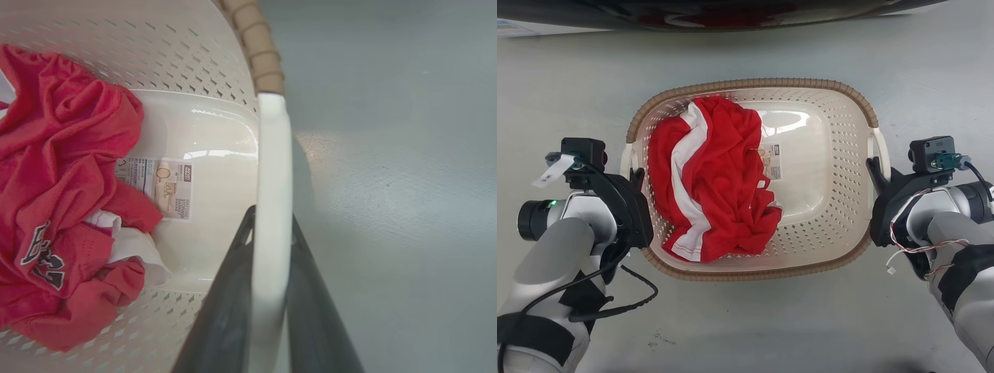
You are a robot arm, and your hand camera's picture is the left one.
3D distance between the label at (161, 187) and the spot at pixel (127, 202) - 1.3 inches.
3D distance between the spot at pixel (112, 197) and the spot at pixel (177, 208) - 2.0 inches.
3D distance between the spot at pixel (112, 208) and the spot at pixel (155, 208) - 1.4 inches.
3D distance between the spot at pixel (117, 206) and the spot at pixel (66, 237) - 1.5 inches.
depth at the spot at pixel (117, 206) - 8.2 inches.
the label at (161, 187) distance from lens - 9.3 inches.
